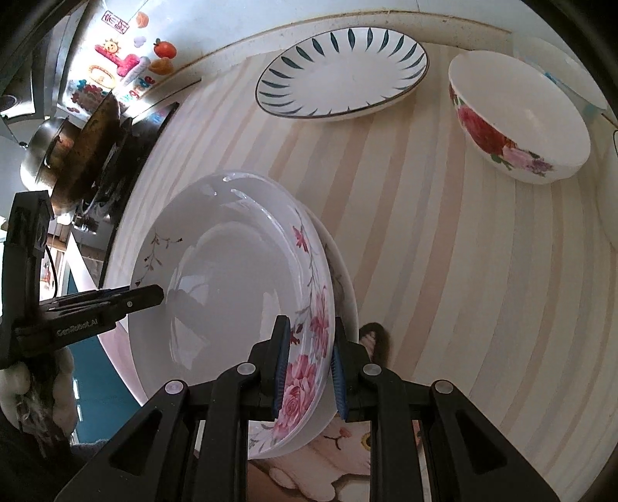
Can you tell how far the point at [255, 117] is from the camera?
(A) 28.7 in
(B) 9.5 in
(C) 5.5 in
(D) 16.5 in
B
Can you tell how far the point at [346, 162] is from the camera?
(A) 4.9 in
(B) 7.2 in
B
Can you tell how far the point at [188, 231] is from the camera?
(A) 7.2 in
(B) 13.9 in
A
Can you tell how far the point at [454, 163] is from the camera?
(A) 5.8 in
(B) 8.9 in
A
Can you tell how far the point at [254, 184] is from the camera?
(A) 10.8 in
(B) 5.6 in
B
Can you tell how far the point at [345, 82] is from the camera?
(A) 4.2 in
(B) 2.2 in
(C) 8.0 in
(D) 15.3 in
C
